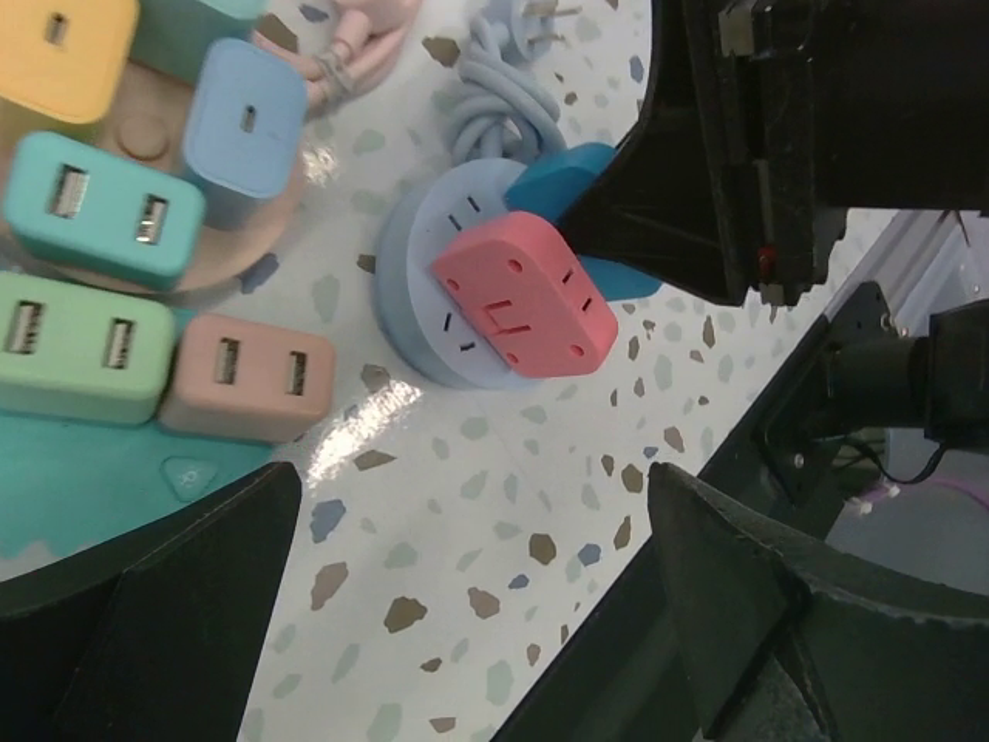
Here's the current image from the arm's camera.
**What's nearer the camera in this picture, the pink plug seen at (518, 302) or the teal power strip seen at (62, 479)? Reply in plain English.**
In the comparison between the pink plug seen at (518, 302) and the teal power strip seen at (62, 479), the closer to the camera is the teal power strip.

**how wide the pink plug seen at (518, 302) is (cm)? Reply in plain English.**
To fit around the pink plug seen at (518, 302), the fingers should spread 6.8 centimeters.

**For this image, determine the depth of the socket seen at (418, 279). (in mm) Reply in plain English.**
The depth of the socket seen at (418, 279) is 233 millimeters.

